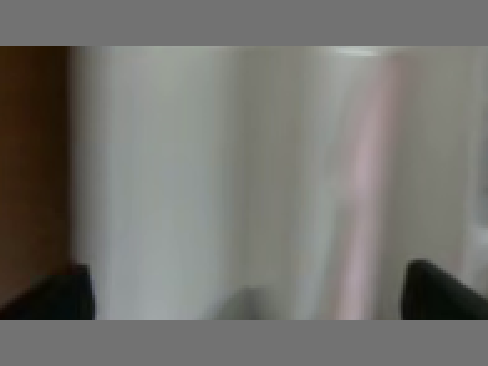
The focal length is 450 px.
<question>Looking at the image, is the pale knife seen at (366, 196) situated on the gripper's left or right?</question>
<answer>right</answer>
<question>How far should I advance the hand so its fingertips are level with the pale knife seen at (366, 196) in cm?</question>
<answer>13.4 cm</answer>
